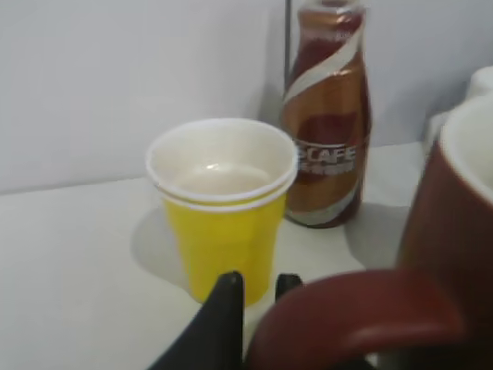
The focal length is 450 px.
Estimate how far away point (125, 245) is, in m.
0.291
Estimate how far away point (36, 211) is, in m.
0.322
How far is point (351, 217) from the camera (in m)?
0.307
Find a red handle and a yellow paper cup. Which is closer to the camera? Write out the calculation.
Red handle: at (359, 315), depth ~ 6.9 cm
Yellow paper cup: at (222, 210), depth ~ 19.6 cm
Compare the depths: 6.9 < 19.6
Closer: red handle
